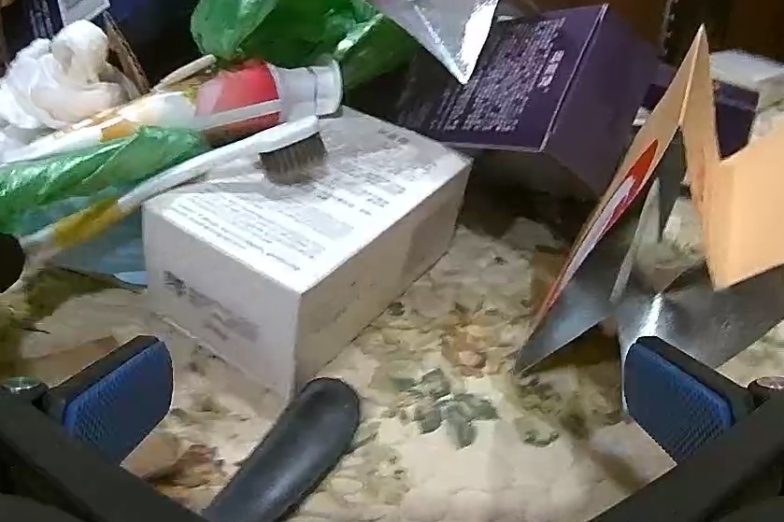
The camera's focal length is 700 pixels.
The distance from the camera to the white box at pixel <275, 275> is 19 cm.
The estimated depth of the green plastic bag at pixel <264, 13> from the camera is 23 cm.
Width-wise, the white box at pixel <275, 275> comes in at 7 cm.
